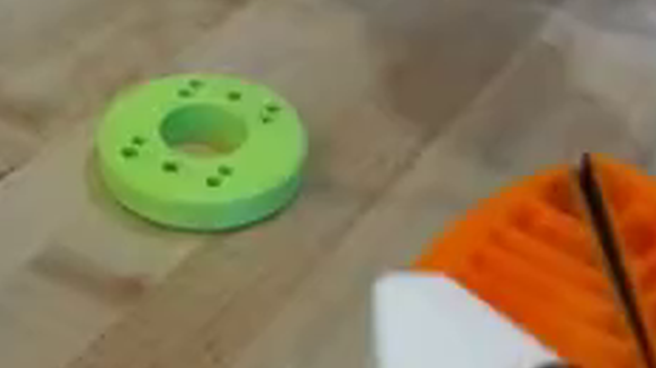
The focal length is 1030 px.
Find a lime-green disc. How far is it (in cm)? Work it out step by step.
Location: (202, 137)
Opposite edges: (97, 152), (303, 152)
Size in the image = 303 − 97 = 206 px
Physical size ≈ 8.5 cm
Depth = focal length × physical size / size in the image = 1030 × 8.5 / 206 = 42.5 cm
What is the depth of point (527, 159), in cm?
47.4
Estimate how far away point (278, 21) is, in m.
0.55
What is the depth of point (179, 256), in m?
0.40
